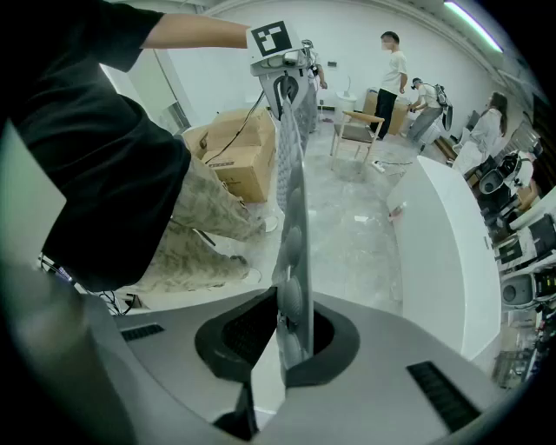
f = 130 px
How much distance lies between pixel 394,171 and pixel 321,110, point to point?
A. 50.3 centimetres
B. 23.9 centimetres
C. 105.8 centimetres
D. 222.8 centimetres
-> D.
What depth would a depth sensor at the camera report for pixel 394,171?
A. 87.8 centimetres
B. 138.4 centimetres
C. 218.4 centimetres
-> B.
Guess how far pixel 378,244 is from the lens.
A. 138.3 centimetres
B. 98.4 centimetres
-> B.
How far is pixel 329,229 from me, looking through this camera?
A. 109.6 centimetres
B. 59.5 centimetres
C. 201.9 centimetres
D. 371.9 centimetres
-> A.
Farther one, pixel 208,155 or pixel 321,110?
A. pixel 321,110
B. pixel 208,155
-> A.
